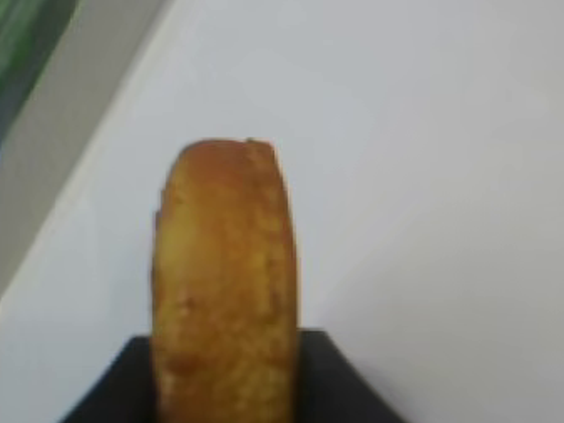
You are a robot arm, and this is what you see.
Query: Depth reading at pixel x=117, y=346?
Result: 9.6 inches
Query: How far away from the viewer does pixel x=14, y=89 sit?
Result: 9.7 inches
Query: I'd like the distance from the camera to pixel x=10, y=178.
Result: 9.8 inches
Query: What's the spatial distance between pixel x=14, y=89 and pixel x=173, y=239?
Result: 6.4 inches
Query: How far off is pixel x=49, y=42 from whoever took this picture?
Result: 9.6 inches
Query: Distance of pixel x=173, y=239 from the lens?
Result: 4.2 inches
